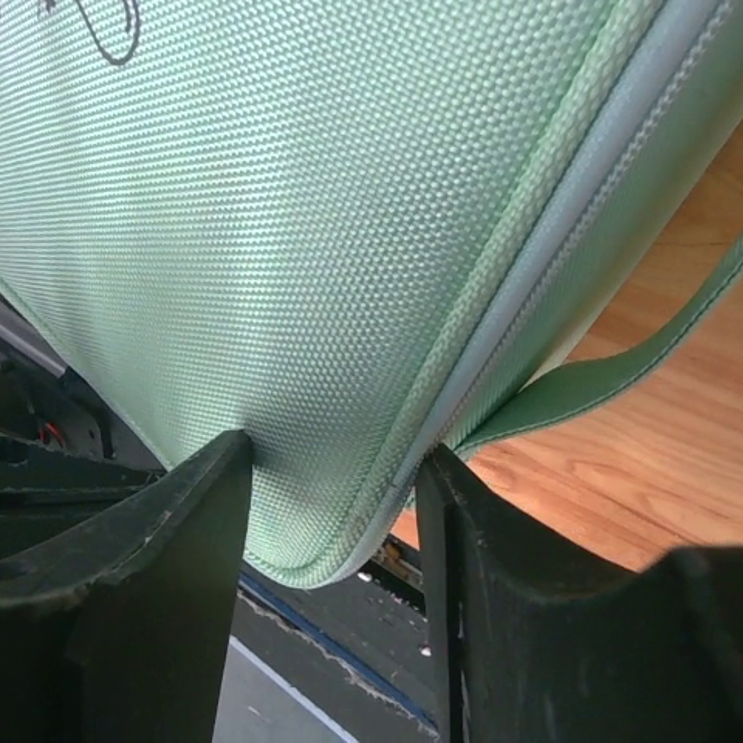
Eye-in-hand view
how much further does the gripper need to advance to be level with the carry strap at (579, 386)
21 millimeters

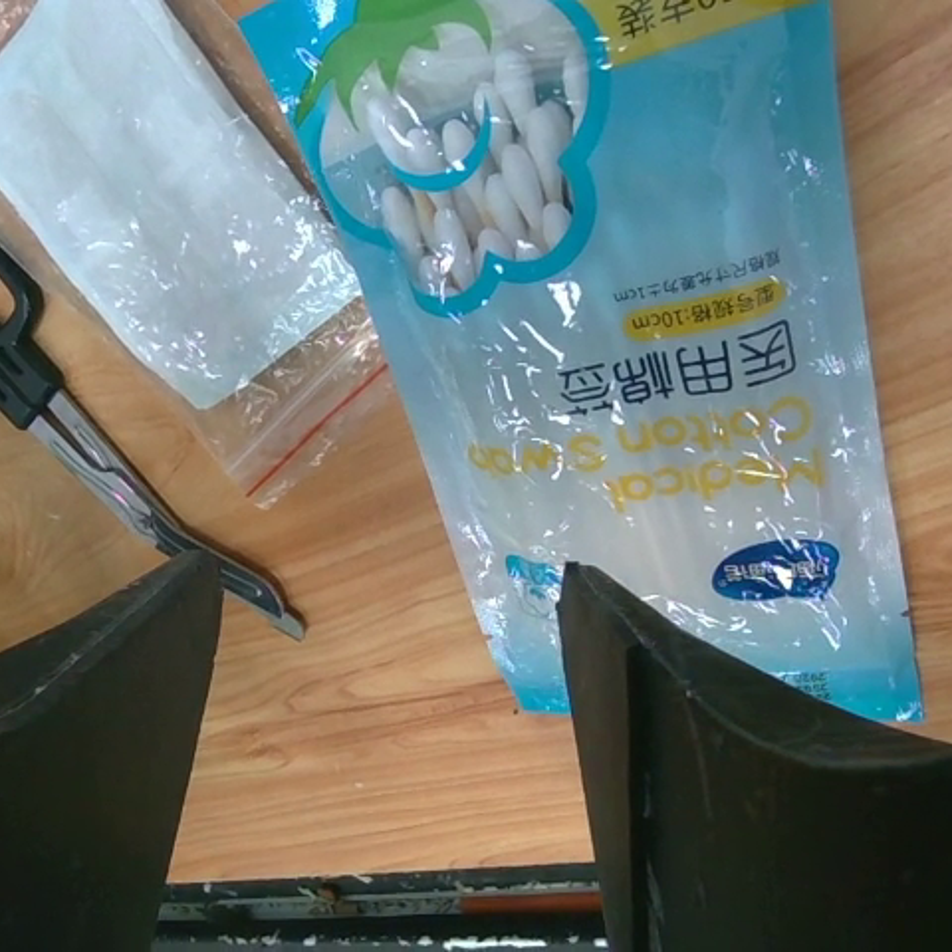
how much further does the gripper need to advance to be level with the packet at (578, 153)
50 millimeters

